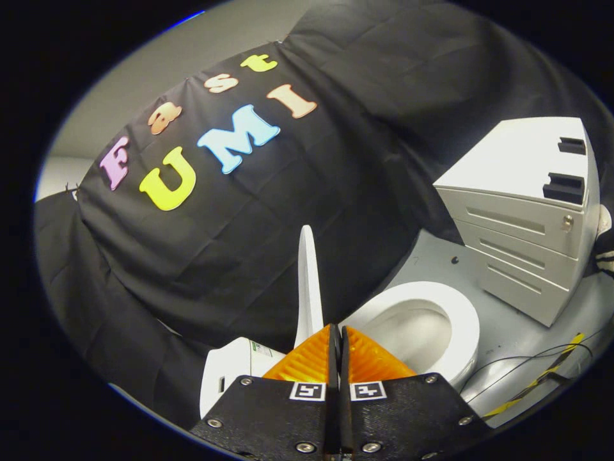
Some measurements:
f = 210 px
Query: does the drawer cabinet at pixel (522, 211) sit closer to the lens than the spot at pixel (480, 276) does
Return JSON.
Result: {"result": true}
Query: Is the spot at pixel (394, 168) more remote from the camera than the spot at pixel (199, 161)? Return JSON.
Result: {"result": true}
Query: What's the camera depth reading for the spot at pixel (219, 297)? I need it in mm. Return JSON.
Result: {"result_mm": 912}
Query: Guess how far the spot at pixel (292, 244) is from the lens. I need it in mm. Return JSON.
Result: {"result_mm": 968}
Query: Looking at this photo, what's the depth of the spot at pixel (199, 244)? I need it in mm. Return JSON.
Result: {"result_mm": 904}
Query: If I'm looking through this camera, how far away is the spot at pixel (401, 186)? I need it in mm. Return JSON.
Result: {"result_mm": 1069}
